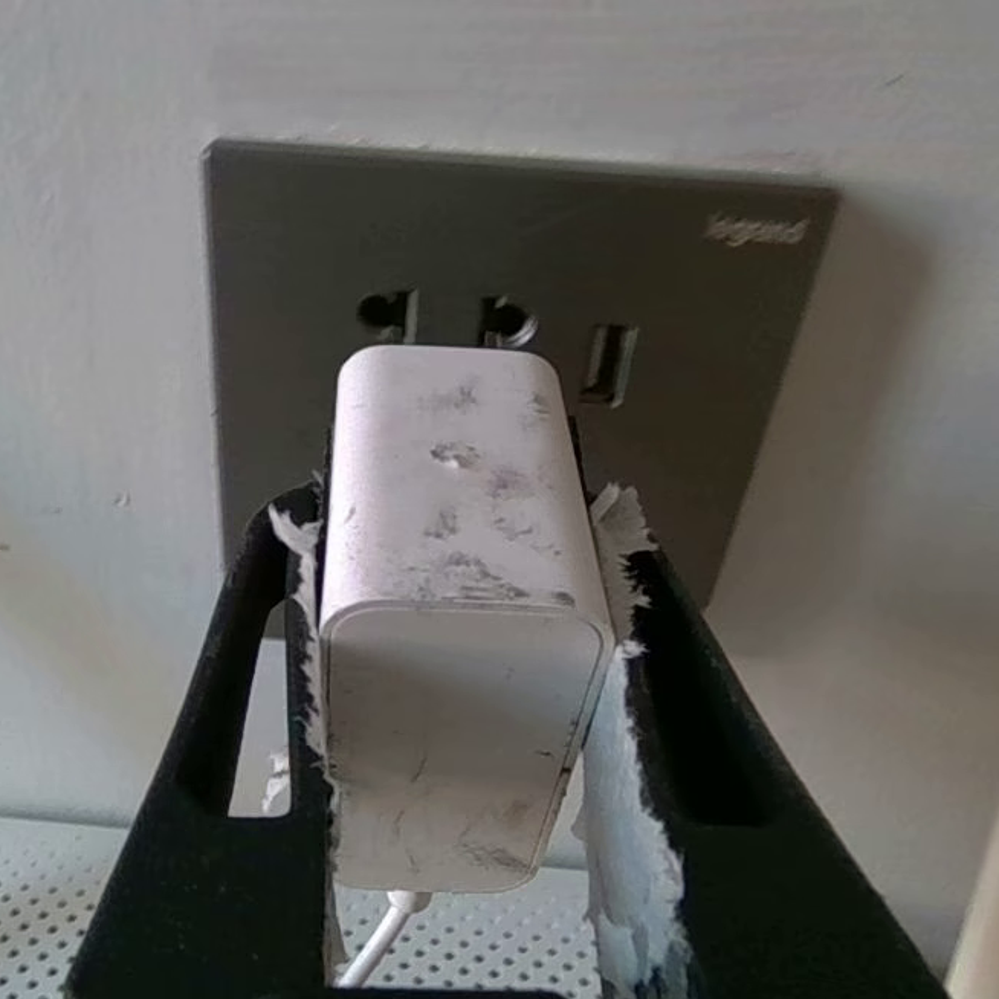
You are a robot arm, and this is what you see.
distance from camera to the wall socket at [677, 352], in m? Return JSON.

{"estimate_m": 0.159}

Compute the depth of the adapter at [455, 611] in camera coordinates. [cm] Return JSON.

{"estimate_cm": 9.6}

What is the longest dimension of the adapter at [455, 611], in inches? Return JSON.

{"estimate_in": 2.6}

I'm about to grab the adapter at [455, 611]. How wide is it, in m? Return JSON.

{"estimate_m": 0.028}

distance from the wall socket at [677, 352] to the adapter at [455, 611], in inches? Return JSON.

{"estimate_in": 3.3}

